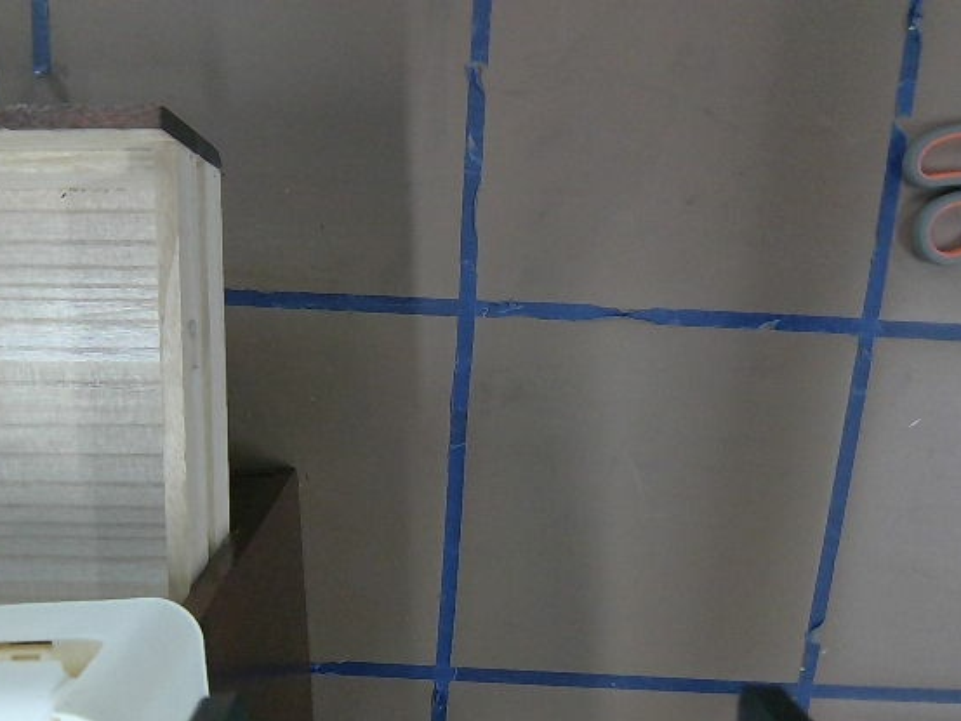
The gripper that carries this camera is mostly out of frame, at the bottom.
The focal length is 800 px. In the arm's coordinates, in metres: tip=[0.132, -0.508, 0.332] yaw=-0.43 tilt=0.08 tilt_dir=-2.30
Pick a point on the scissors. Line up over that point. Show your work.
Scissors: pixel (927, 174)
Spot straight below the gripper: (459, 421)
Gap right in the picture ≈ 0.268 m
Gap up in the picture ≈ 0.142 m
Picture right, in the arm's axes = (cos(yaw), sin(yaw)) = (cos(-0.43), sin(-0.43)) = (0.909, -0.417)
Picture up, in the arm's axes = (-sin(yaw), cos(yaw)) = (0.417, 0.909)
Move = gap right × picture right + gap up × picture up = 0.268 × (0.909, -0.417) + 0.142 × (0.417, 0.909) = (0.303, 0.017) m
Goal = tip + move = (0.132, -0.508) + (0.303, 0.017) = (0.435, -0.491) m
Length of the move = √(0.303² + 0.017²) = 0.303 m
Lined up before the move (within 0.02 m)? 0.303 ≥ 0.02, so no
